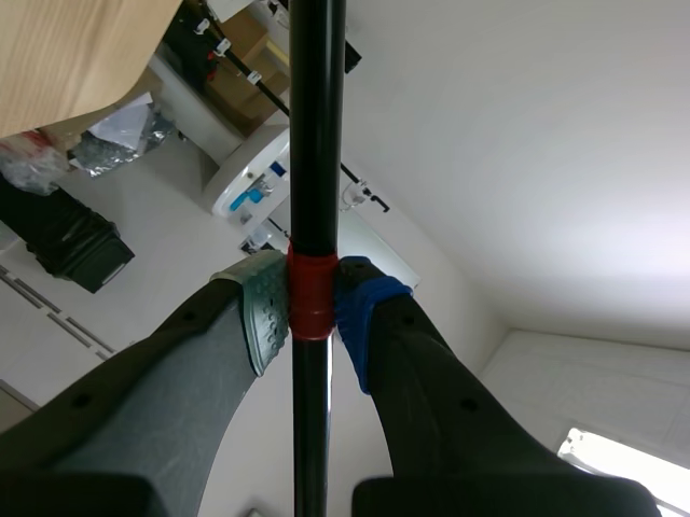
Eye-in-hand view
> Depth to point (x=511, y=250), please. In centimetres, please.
212.5 cm
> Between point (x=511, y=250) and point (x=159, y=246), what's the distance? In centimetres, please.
179.0 cm
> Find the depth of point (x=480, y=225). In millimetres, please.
2147 mm
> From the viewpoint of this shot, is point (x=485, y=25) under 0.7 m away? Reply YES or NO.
NO
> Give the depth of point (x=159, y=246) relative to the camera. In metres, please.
2.142 m
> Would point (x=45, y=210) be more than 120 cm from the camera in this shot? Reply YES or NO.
YES
